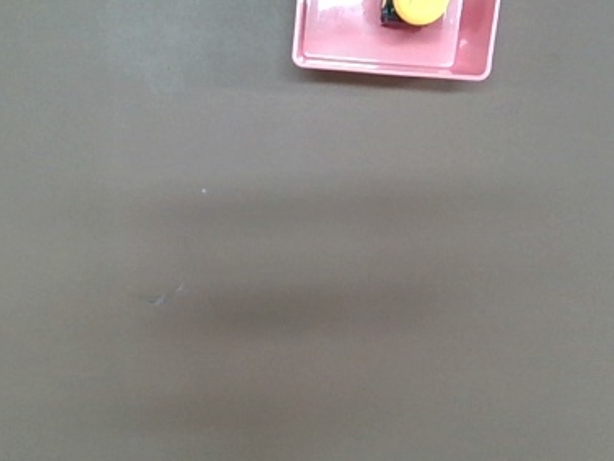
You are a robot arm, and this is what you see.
**What's the straight distance from the point at (x=585, y=163) over to the pink bin at (x=311, y=17)? No need to be exact.**
about 267 millimeters

**Estimate, in the real 3D scene, the distance from the point at (x=189, y=222) to the point at (x=559, y=62). No need to be exact.**
about 340 millimeters

**Distance of the pink bin at (x=311, y=17) from the lens? No need to be exact.**
about 520 millimeters

**Find the distance between the point at (x=567, y=2) and the point at (x=201, y=305). No need to be exact.**
about 402 millimeters

